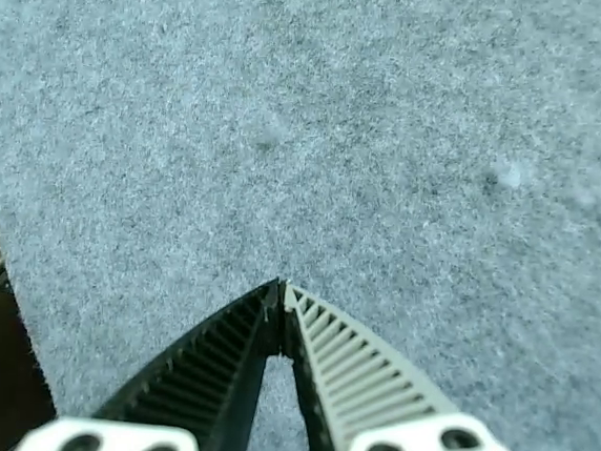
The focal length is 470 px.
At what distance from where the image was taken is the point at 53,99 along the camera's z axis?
220 millimetres

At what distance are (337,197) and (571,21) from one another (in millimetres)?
96

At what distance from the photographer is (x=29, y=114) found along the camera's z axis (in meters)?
0.221

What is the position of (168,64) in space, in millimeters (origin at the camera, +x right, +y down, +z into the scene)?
(-57, -70, 206)

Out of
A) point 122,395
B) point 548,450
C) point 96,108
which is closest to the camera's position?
point 122,395

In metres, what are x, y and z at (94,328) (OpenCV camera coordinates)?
(-0.076, 0.038, 0.175)

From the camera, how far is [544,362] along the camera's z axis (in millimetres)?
128

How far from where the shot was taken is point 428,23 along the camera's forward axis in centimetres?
17.4

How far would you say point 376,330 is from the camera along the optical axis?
0.474ft

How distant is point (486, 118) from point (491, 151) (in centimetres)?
1.2

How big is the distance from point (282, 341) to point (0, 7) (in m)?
0.256

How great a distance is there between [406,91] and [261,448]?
0.415 feet

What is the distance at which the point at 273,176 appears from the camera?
0.173 meters

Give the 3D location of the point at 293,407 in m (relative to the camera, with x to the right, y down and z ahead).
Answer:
(-0.002, 0.055, 0.144)

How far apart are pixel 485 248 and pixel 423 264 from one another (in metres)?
0.019

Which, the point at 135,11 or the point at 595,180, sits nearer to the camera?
the point at 595,180

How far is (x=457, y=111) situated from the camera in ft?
0.522

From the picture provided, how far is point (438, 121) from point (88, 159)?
0.469 ft

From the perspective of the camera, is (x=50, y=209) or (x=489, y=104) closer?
(x=489, y=104)

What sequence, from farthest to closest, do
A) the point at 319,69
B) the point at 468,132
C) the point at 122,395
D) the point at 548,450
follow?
the point at 319,69 → the point at 468,132 → the point at 548,450 → the point at 122,395

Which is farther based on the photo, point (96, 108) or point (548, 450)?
point (96, 108)

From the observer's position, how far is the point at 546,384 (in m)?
0.126

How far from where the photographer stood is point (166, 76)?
204 mm
